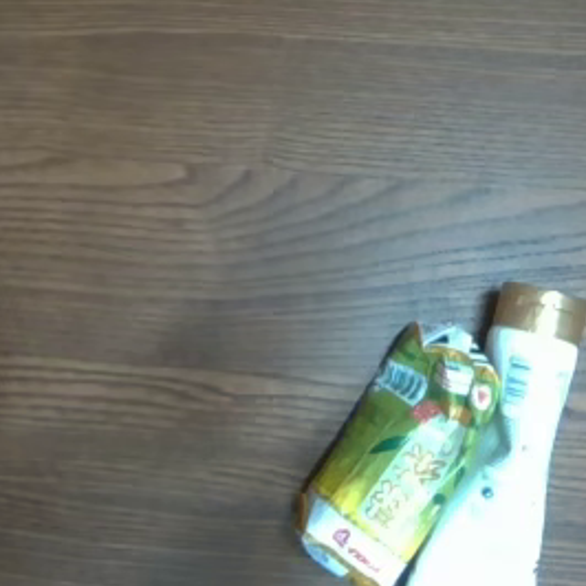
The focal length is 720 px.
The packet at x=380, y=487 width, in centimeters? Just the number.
6.5

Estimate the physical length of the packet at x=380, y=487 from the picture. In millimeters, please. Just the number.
136

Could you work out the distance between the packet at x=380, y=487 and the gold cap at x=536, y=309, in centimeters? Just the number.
12.2

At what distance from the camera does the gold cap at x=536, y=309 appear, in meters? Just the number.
0.377

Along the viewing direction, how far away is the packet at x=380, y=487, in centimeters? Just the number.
36.0

